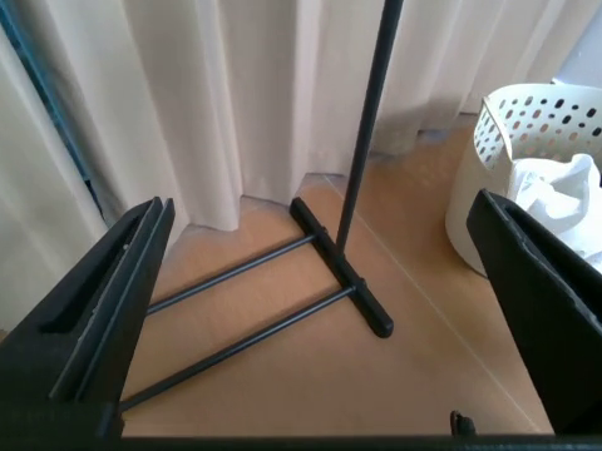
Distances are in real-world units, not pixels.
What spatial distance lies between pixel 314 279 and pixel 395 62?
21.13 inches

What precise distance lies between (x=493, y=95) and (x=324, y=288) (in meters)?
0.554

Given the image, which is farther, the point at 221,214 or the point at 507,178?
the point at 221,214

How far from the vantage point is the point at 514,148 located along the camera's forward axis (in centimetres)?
104.4

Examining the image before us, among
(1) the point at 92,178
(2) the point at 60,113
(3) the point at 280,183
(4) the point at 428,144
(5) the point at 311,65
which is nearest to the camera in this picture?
(2) the point at 60,113

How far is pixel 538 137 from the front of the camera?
3.339 ft

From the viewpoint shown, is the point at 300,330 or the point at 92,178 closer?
the point at 92,178

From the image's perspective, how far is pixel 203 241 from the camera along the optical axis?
1.000 meters

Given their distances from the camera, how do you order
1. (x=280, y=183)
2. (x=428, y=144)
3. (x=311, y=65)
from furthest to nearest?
1. (x=428, y=144)
2. (x=280, y=183)
3. (x=311, y=65)

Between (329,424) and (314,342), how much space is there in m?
0.161

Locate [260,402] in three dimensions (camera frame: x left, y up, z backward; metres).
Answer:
(0.080, -0.342, -0.788)

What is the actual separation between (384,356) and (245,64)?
63.9 cm

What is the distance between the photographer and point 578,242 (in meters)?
0.644

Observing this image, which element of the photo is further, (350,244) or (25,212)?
(350,244)

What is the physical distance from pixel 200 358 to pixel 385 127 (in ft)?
2.427

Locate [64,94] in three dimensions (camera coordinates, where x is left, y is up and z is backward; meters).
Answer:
(0.329, 0.182, -0.556)

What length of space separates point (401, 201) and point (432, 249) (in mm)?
166

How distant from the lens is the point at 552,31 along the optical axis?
1169mm

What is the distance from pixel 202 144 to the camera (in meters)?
0.766

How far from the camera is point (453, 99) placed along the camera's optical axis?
1173 millimetres

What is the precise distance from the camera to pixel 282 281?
950 millimetres

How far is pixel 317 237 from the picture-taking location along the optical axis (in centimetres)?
99.9

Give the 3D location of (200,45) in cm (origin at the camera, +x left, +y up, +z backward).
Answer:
(15.2, 26.9, -60.6)
